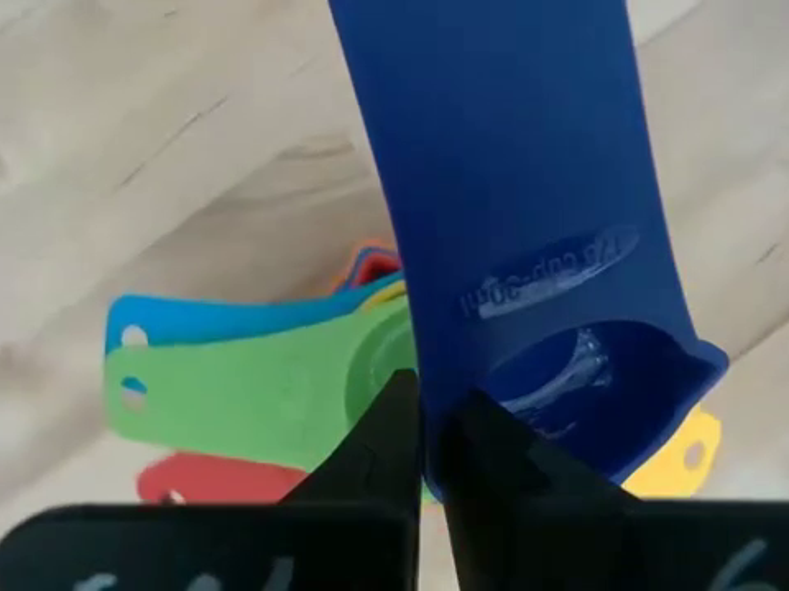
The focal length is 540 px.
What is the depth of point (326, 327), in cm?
14.4
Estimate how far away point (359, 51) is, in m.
0.07
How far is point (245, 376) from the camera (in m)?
0.15
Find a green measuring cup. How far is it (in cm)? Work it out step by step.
Position in the image: (262, 399)
Edges: (254, 339), (276, 463)
Span in the image = √((276 - 254)² + (463 - 339)²) = 126 px
Actual span ≈ 3.7 cm
Depth = focal length · actual span / span in the image = 540 · 3.7 / 126 = 15.9 cm
